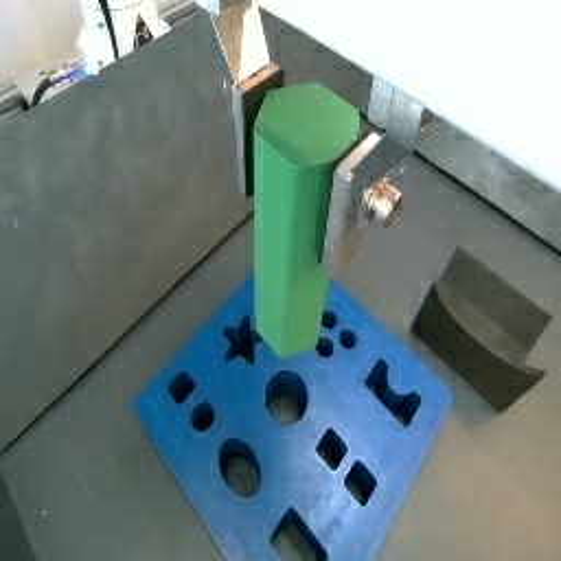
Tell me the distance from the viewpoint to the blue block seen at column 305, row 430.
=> 12.7 inches
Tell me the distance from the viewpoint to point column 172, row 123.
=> 17.0 inches
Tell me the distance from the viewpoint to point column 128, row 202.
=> 15.9 inches
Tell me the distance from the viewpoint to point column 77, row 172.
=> 14.5 inches
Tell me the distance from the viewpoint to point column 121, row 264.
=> 15.9 inches
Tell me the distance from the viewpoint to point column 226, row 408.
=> 13.0 inches
